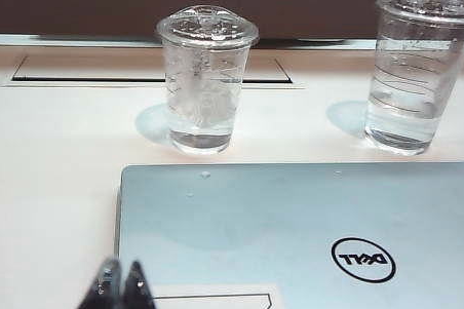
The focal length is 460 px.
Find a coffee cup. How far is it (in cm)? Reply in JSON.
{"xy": [207, 92], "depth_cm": 42.5}
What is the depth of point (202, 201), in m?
0.362
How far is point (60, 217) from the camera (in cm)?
37.0
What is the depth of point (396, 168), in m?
0.415
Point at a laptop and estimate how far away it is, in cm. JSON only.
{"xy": [315, 248], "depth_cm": 32.0}
